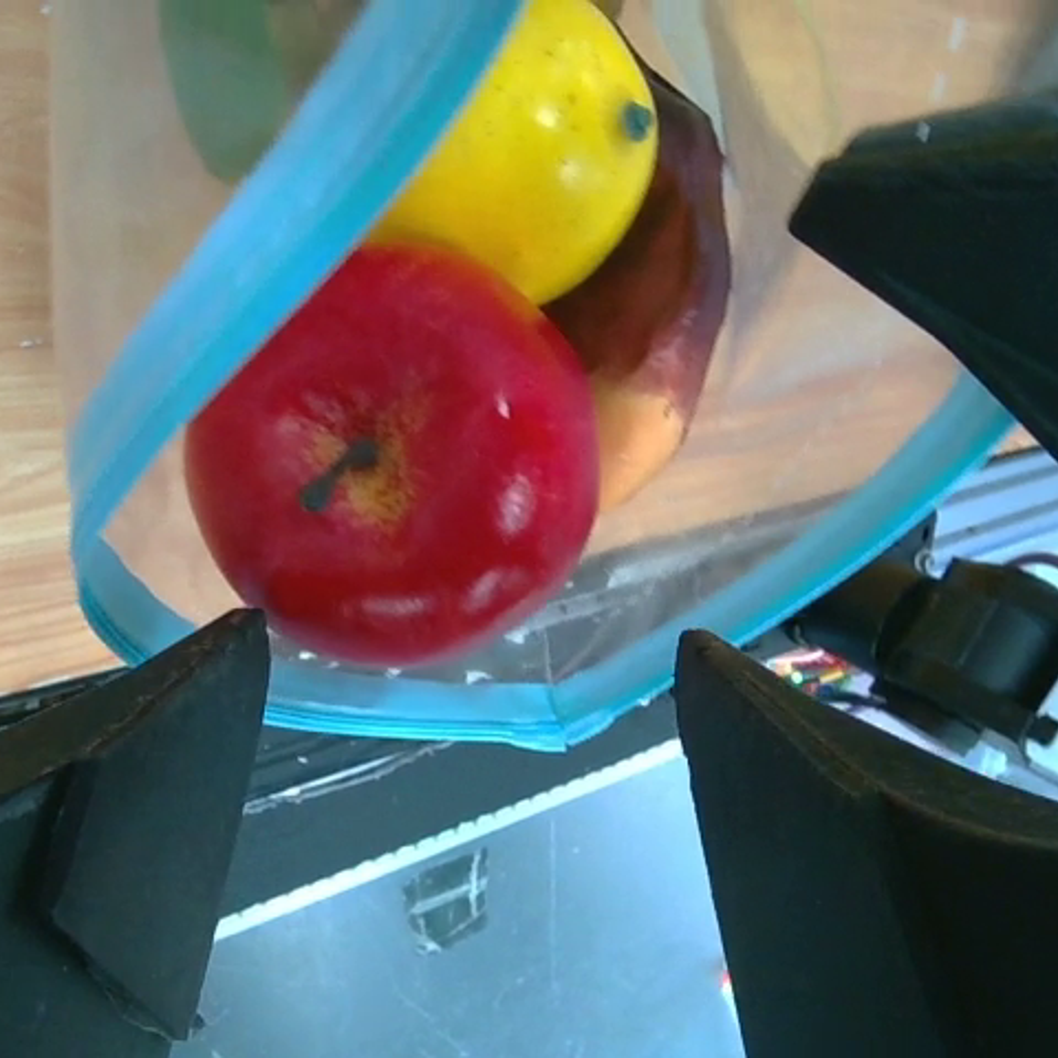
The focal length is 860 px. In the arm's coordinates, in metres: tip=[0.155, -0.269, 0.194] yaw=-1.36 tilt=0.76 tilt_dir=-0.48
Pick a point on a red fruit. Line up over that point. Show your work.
Red fruit: pixel (393, 472)
Spot straight below the gripper: (467, 643)
Gap right in the image ≈ -0.011 m
Gap up in the image ≈ 0.030 m
Image right, in the arm's axes = (cos(yaw), sin(yaw)) = (cos(-1.36), sin(-1.36)) = (0.209, -0.978)
Image up, in the arm's axes = (-sin(yaw), cos(yaw)) = (0.978, 0.209)
Move = gap right · image right + gap up · image up = -0.011 · (0.209, -0.978) + 0.030 · (0.978, 0.209) = (0.027, 0.017) m
Target = tip + move = (0.155, -0.269) + (0.027, 0.017) = (0.182, -0.252) m
Length of the move = √(0.027² + 0.017²) = 0.032 m
Lined up before the move (within 0.02 m)? 0.032 ≥ 0.02, so no
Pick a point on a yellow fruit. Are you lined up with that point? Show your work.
Yellow fruit: pixel (534, 181)
Spot straight below the gripper: (467, 643)
Gap right in the image ≈ 0.031 m
Gap up in the image ≈ 0.077 m
Image right, in the arm's axes = (cos(yaw), sin(yaw)) = (cos(-1.36), sin(-1.36)) = (0.209, -0.978)
Image up, in the arm's axes = (-sin(yaw), cos(yaw)) = (0.978, 0.209)
Move = gap right · image right + gap up · image up = 0.031 · (0.209, -0.978) + 0.077 · (0.978, 0.209) = (0.082, -0.014) m
Target = tip + move = (0.155, -0.269) + (0.082, -0.014) = (0.237, -0.283) m
Length of the move = √(0.082² + (-0.014)²) = 0.083 m
Lined up (within 0.02 m)? 0.083 ≥ 0.02, so no
